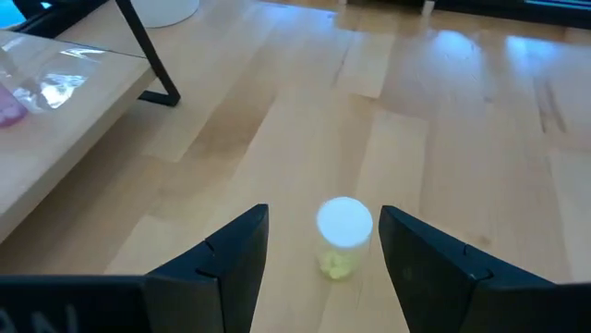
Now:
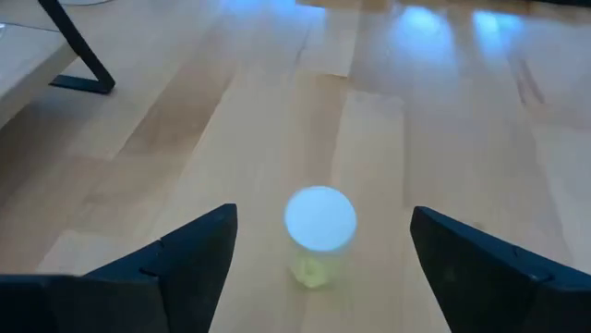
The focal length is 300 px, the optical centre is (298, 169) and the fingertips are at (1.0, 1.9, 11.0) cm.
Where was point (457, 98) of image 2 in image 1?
[479, 121]
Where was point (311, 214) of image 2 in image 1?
[336, 217]
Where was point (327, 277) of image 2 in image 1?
[347, 270]
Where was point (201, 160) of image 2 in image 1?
[249, 165]
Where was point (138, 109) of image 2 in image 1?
[199, 120]
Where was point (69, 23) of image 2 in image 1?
[152, 49]
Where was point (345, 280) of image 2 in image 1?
[363, 273]
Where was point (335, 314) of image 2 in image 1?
[353, 303]
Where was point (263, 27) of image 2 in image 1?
[305, 49]
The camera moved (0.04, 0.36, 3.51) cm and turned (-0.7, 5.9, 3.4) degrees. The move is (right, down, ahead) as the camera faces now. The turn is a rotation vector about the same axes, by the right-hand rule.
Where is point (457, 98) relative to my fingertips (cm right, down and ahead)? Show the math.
Match in image 1: (479, 121)
Lens distortion: small
Without the rotation = (479, 121) rotated by (0.7, -5.9, -3.4) degrees = (437, 111)
Shift in x = 437 - 457 = -20 px
Pixels from centre = 437 - 298 = 139 px
Depth = (focal length × move right - pixels from centre × move ahead) / shift = (300 × 0.04 - 139 × 3.51) / (-20) = (12 - 487.89) / (-20) = -475.89 / (-20) = 23.8 cm
Right of the camera ≈ 12.8 cm
Down from the camera ≈ -5.7 cm
Offset = (right, down, depth) - fingertips = (12.8, -5.7, 23.8) - (1.0, 1.9, 11.0) = (11.8, -7.6, 12.8) cm
Between the fingers? no
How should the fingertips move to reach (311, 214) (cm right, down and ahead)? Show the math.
Match in image 1: (336, 217)
Lens distortion: small
Without the rotation = (336, 217) rotated by (0.7, -5.9, -3.4) degrees = (308, 211)
Shift in x = 308 - 311 = -3 px, too small to triangulate
Depth by eye ≈ 11.1 cm
Right of the camera = (x - centre x) × depth / focal length = (311 - 298) × 11.1 / 300 = 0.5 cm
Down from the camera = (y - centre y) × depth / focal length = (214 - 169) × 11.1 / 300 = 1.7 cm
Offset = (right, down, depth) - fingertips = (0.5, 1.7, 11.1) - (1.0, 1.9, 11.0) = (-0.5, -0.2, 0.1) cm
Between the fingers? yes
